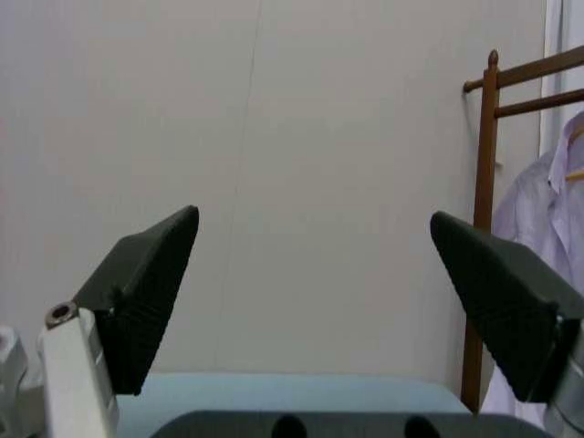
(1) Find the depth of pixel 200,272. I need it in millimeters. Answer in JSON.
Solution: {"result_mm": 585}
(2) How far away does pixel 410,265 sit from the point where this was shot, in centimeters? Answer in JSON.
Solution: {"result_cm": 81.7}
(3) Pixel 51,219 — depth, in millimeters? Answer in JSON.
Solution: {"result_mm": 492}
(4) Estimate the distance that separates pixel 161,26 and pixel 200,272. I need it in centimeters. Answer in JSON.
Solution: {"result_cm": 37.4}
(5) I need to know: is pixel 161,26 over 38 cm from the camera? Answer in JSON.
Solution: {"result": true}
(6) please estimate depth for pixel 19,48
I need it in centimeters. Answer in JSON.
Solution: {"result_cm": 48.6}
